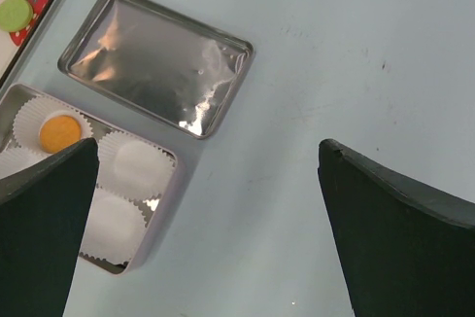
### Which of the green disc at 15,14 or the packed orange cookie at 60,130 would a wiper moving downward from the image's top border reach sooner?
A. the packed orange cookie B. the green disc
B.

### Quick one, camera's view: which side of the green disc at 15,14 is farther from the gripper, right or left?
A. right B. left
B.

